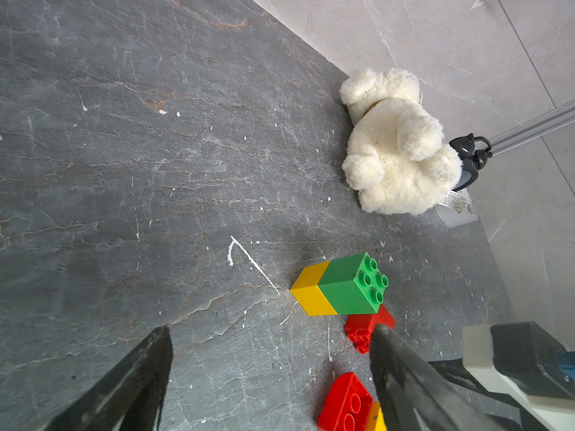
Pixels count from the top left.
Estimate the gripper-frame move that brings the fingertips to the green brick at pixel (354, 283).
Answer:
0.063 m right, then 0.043 m down, then 0.076 m forward.
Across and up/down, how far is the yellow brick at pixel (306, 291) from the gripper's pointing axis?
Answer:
0.033 m right, then 0.078 m down.
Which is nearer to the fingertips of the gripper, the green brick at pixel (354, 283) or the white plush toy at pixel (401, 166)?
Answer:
The green brick.
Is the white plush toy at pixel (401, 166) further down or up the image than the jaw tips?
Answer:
Up.
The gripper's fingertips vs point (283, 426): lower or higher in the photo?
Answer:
Higher.
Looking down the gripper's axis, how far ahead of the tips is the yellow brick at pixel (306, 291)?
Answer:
0.103 m.
